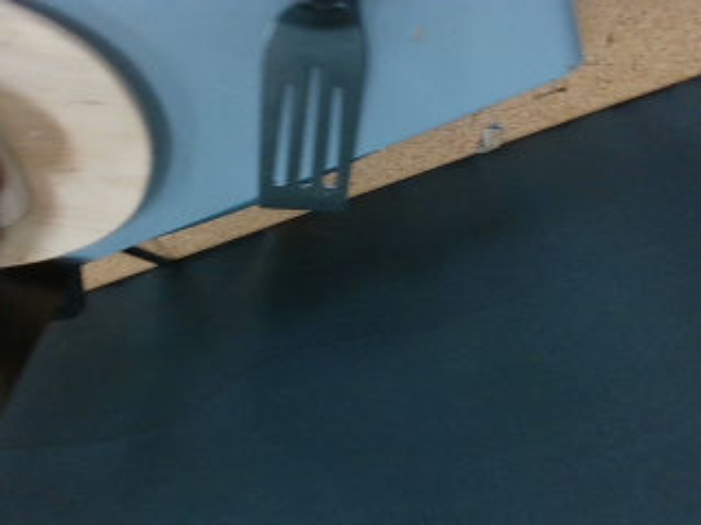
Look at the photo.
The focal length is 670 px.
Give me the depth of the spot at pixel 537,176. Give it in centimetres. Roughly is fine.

The spot at pixel 537,176 sits about 51 centimetres away.

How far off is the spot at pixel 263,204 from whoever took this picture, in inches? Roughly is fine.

That's 12 inches.

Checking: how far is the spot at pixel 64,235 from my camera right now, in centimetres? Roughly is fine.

Maybe 29 centimetres.

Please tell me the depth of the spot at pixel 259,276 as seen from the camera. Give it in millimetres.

About 547 millimetres.

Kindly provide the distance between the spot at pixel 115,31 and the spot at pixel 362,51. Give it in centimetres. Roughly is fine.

10 centimetres or so.

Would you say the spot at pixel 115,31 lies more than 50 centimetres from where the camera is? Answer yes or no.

no

